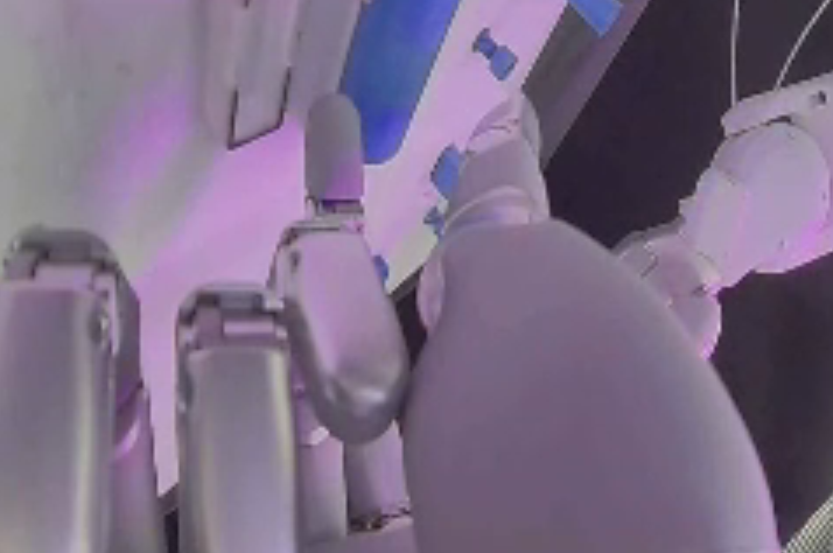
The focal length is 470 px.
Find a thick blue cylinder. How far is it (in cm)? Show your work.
Pixel: (400, 36)
Edge pixels: (358, 29), (433, 59)
Size in the image = √((433 − 358)² + (59 − 29)²) = 81 px
Physical size ≈ 2.2 cm
Distance from the camera = focal length × physical size / size in the image = 470 × 2.2 / 81 = 12.8 cm
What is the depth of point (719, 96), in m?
0.58
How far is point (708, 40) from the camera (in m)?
0.56
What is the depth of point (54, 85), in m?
0.08
